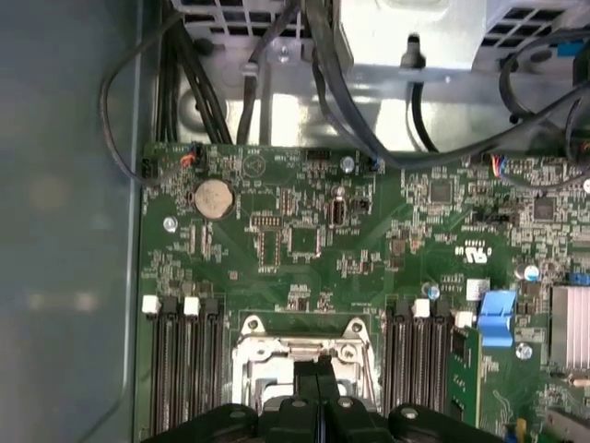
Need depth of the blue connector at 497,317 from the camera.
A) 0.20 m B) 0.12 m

A

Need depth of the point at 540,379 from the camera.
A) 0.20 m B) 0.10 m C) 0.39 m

A

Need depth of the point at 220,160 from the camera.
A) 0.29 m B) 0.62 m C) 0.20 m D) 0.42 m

C

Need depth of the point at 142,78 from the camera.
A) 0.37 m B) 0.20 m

B

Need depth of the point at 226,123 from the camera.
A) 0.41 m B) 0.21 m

B

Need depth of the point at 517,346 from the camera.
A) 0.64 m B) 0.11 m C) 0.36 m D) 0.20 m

D

